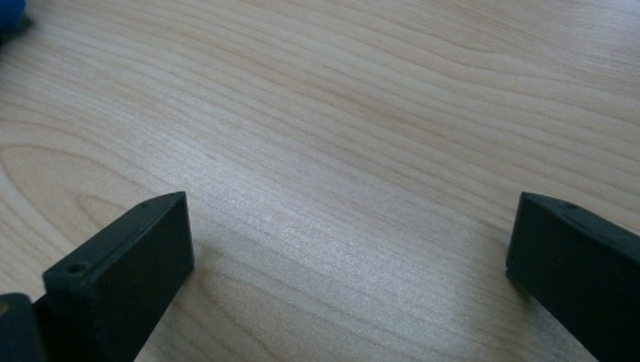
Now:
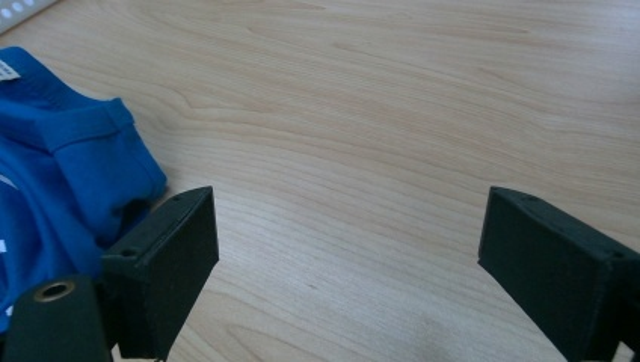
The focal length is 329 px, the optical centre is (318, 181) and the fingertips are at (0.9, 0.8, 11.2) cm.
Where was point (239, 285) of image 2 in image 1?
[106, 147]
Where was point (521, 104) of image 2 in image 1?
out of view
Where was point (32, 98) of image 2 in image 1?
out of view
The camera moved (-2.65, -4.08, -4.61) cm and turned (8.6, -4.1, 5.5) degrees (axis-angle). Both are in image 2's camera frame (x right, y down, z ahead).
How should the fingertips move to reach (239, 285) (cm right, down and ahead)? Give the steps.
In image 1: (106, 147)
Lens distortion: small
Corrected for the turn = (106, 147) rotated by (-8.6, 4.1, -5.5) degrees = (138, 215)
Parallax in x = 138 - 239 = -101 px
Pixels from centre = 138 - 318 = -180 px
Depth = (focal length × move right - pixels from centre × move ahead) / parallax = (329 × (-2.65) - (-180) × (-4.61)) / (-101) = (-871.85 - 829.8) / (-101) = -1701.65 / (-101) = 16.8 cm
Right of the camera = (x - centre x) × depth / focal length = (239 - 318) × 16.8 / 329 = -4.0 cm
Down from the camera = (y - centre y) × depth / focal length = (285 - 181) × 16.8 / 329 = 5.3 cm
From the fingertips = (right, down, depth) - fingertips = (-4.0, 5.3, 16.8) - (0.9, 0.8, 11.2) = (-4.9, 4.5, 5.6) cm
Would the fingertips close on that exact spot? no
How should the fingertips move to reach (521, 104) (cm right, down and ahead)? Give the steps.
In image 1: out of view, so can't triangulate
Estimated depth ≈ 21.1 cm
Right of the camera ≈ 13.2 cm
Down from the camera ≈ -5.0 cm
From the fingertips = (right, down, depth) - fingertips = (13.2, -5.0, 21.1) - (0.9, 0.8, 11.2) = (12.3, -5.8, 9.9) cm
Would the fingertips close on that exact spot? no
